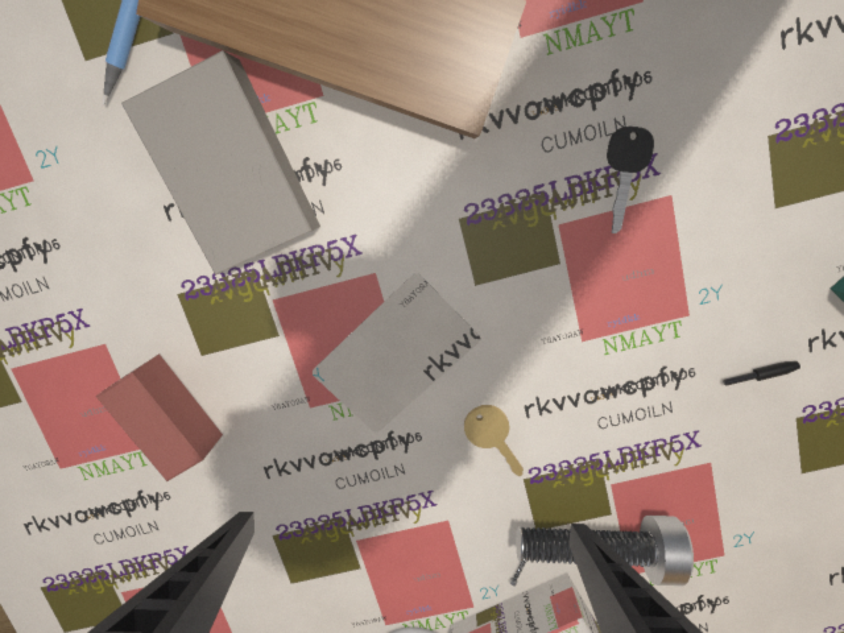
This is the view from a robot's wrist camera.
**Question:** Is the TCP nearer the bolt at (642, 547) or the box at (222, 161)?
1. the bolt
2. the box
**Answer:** 2

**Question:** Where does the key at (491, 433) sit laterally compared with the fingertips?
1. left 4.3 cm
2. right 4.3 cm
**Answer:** 2

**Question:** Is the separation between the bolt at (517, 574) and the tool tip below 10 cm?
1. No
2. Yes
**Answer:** 1

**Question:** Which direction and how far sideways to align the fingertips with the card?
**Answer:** left 1.3 cm

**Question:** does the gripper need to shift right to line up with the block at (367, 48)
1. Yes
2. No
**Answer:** 2

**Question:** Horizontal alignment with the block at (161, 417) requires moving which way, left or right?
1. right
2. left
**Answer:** 2

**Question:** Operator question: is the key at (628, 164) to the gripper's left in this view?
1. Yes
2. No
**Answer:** 2

